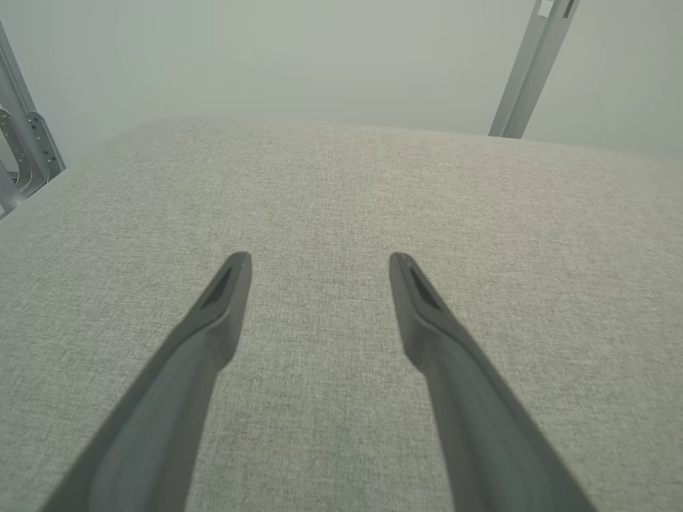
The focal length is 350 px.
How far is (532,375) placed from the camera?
0.181 metres

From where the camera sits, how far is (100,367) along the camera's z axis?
6.37 inches

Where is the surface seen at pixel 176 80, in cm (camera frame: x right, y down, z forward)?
(-32.4, -34.9, 64.2)

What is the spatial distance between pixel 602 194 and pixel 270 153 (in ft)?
0.977

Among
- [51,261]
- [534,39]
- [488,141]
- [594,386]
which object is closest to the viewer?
[594,386]

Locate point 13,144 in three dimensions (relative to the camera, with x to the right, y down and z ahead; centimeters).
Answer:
(-72.2, -24.6, 67.7)

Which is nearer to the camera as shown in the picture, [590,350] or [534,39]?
[590,350]

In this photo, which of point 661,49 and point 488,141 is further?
point 661,49

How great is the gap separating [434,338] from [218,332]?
0.048 metres

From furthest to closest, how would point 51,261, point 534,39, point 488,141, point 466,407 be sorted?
point 534,39, point 488,141, point 51,261, point 466,407

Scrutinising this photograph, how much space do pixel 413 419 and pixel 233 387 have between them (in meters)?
0.084

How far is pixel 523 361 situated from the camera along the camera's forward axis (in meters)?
0.186

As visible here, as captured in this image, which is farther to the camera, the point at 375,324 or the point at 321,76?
the point at 321,76

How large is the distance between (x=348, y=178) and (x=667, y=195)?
0.289m

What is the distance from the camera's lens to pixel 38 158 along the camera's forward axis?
729 mm

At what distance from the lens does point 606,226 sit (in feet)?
0.904

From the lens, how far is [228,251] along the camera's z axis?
0.223 meters

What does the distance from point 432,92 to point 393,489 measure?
26.79 inches

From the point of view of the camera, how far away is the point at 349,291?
0.679 feet

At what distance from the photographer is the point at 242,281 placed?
9.1 cm

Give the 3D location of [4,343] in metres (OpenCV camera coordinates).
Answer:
(-0.178, 0.047, 0.166)

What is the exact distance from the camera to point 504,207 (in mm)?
283

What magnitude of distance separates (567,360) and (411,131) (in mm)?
302
